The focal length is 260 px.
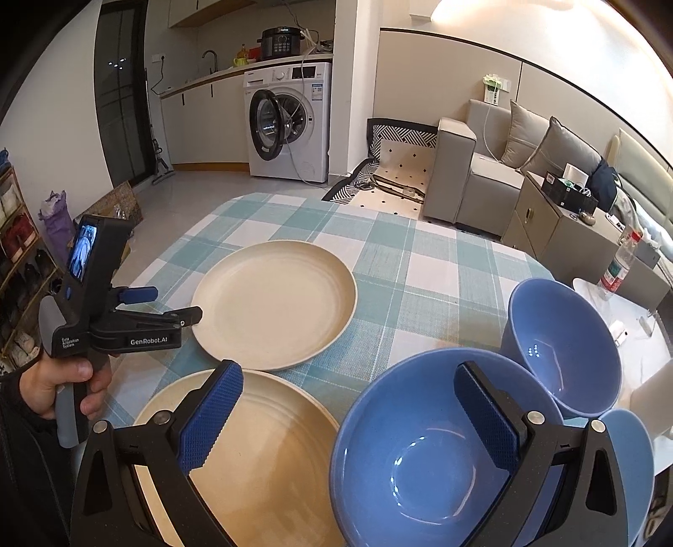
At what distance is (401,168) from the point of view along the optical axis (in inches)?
73.09

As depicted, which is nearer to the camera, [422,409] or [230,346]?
[422,409]

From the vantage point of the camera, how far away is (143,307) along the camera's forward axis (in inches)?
11.15

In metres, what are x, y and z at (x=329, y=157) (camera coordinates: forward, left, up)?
(1.504, 0.123, 0.858)

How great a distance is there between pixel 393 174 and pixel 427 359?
191.4cm

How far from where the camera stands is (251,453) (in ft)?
0.581

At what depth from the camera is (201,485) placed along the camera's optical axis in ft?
0.480

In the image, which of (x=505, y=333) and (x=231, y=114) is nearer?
(x=505, y=333)

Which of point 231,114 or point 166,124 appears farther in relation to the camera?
point 166,124

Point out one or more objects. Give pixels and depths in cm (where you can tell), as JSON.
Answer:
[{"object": "plastic bottle", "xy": [618, 265]}, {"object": "grey sofa", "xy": [484, 168], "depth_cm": 111.0}, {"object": "washing machine", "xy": [290, 122]}, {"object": "low cabinet", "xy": [560, 227], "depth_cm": 52.8}, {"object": "large cream plate", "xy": [274, 312], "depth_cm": 29.0}, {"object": "blue bowl", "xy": [421, 455], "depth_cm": 17.5}]

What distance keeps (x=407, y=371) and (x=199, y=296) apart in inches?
9.90

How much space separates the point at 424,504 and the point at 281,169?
6.009ft

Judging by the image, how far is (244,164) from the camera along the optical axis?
1.776 meters

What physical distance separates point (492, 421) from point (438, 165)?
1271mm

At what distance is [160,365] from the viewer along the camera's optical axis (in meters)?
0.229

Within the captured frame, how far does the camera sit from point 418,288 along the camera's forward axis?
0.335m

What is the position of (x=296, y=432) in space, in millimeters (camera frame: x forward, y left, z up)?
(194, 44, -121)

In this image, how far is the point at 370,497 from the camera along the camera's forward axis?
13.5 centimetres
